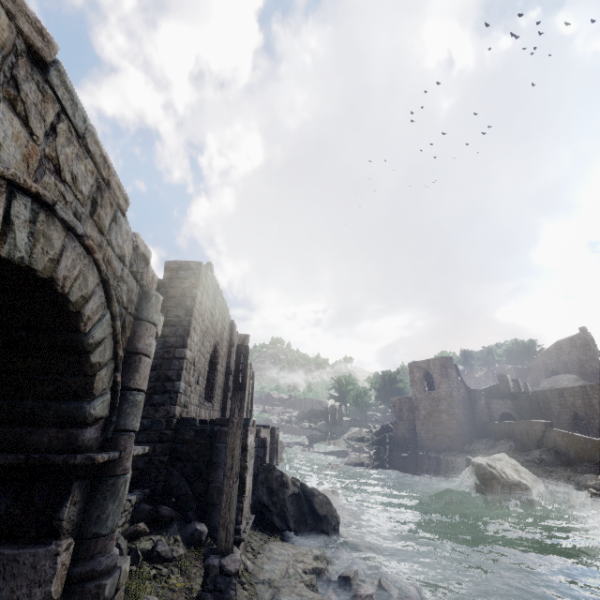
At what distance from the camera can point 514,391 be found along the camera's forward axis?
144 feet

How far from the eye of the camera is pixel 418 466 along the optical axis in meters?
33.8

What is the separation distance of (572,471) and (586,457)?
5.99 ft

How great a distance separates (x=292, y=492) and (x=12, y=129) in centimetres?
1384

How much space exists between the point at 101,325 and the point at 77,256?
1.14m

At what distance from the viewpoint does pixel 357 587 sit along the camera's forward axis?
27.2 feet

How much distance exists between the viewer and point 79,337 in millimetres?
3906

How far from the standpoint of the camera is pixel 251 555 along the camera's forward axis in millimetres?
9148

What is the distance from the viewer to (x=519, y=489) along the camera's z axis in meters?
20.1

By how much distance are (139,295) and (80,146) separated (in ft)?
9.16

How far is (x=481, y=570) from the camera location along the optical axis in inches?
495

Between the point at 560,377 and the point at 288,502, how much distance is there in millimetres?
71409

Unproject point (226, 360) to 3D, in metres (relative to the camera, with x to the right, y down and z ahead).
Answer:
(-4.70, 3.86, 19.17)

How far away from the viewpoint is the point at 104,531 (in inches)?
171

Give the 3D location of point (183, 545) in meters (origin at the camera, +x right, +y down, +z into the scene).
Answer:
(-2.79, 5.87, 7.18)

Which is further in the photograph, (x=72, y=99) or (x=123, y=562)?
(x=123, y=562)

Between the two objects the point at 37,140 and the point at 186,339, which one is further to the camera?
the point at 186,339

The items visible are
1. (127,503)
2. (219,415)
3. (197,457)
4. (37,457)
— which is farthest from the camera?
(219,415)

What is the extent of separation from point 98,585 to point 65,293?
3882mm

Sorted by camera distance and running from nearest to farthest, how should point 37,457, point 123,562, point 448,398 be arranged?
point 37,457
point 123,562
point 448,398

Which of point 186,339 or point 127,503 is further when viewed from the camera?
point 186,339

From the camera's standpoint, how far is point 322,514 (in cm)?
1208

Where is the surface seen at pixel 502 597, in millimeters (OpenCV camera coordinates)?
(7088, 10395, 10477)
